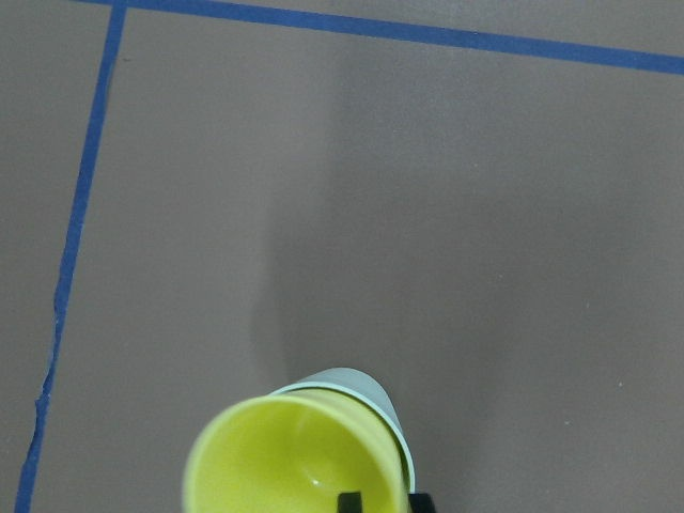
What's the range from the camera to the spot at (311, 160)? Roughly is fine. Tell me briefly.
Roughly 295 mm.

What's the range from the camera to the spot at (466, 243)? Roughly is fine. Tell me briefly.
Roughly 285 mm.

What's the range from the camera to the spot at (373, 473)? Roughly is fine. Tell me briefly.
Roughly 207 mm.

